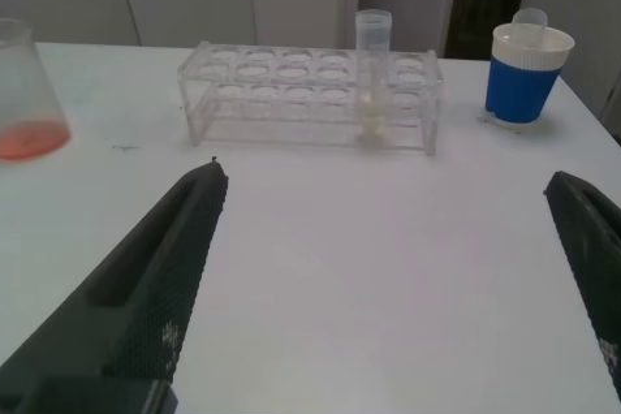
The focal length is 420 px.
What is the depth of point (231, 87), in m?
0.388
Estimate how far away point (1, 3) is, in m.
1.166
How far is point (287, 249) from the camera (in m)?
0.314
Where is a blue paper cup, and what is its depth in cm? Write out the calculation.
Position in the image: (526, 65)
Opposite edges: (490, 71), (555, 78)
Size in pixels = √((555 − 490)² + (78 − 71)²) = 65 px
Real size ≈ 6.3 cm
Depth = focal length × real size / size in pixels = 420 × 6.3 / 65 = 40.7 cm
